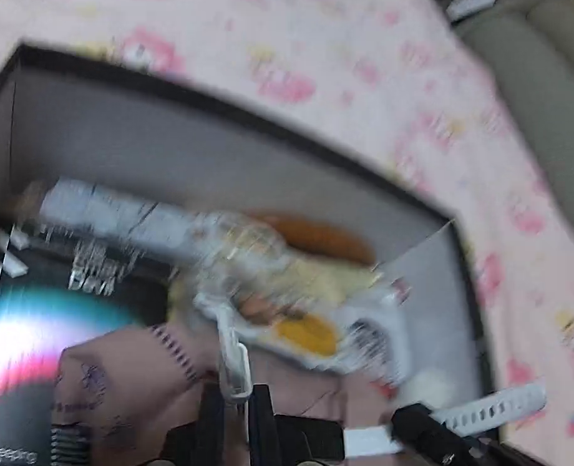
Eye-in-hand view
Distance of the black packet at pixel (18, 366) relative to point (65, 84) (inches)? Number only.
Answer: 5.0
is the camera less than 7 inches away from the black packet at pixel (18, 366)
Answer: Yes
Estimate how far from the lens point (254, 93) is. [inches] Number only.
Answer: 14.2
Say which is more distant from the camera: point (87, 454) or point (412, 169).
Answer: point (412, 169)
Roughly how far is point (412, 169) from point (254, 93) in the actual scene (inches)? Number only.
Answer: 8.6
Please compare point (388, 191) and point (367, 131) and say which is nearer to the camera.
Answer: point (388, 191)
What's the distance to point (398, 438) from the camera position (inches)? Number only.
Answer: 6.7
